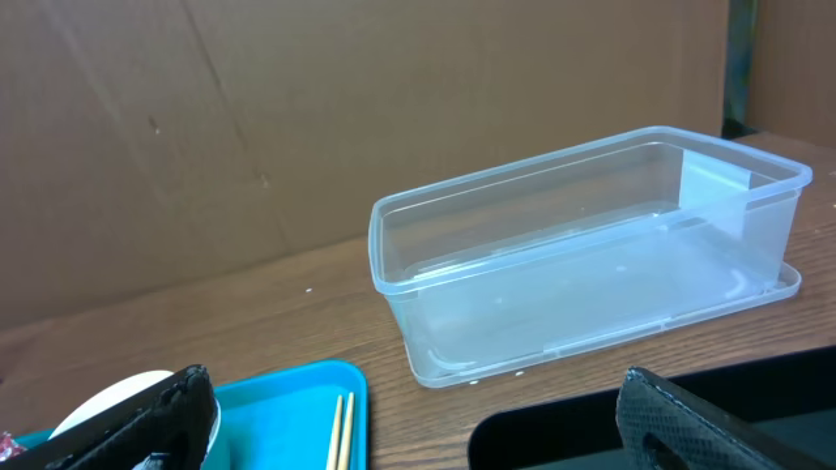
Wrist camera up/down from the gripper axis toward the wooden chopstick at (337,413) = Down
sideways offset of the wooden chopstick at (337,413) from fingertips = Left 6.2 cm
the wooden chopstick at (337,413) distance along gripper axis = 17.3 cm
